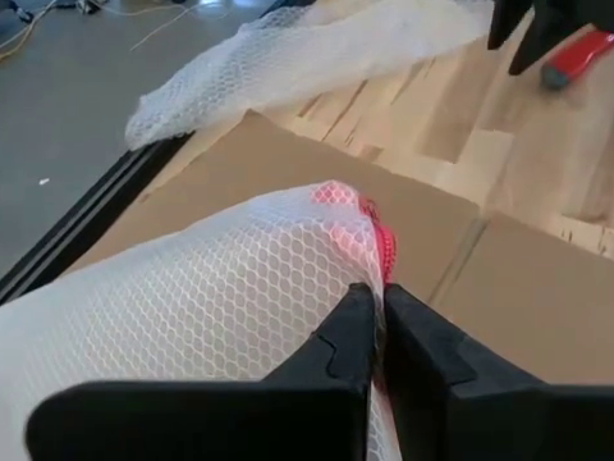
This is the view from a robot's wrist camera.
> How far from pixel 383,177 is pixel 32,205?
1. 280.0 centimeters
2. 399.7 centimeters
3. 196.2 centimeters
3. 196.2 centimeters
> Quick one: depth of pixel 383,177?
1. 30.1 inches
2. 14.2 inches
2. 14.2 inches
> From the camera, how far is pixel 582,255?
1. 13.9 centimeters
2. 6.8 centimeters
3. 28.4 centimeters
3. 28.4 centimeters
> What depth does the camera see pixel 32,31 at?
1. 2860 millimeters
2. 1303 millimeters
1. 2860 millimeters
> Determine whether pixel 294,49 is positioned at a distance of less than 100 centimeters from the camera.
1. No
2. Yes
2. Yes
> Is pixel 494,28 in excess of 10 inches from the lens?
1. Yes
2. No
1. Yes
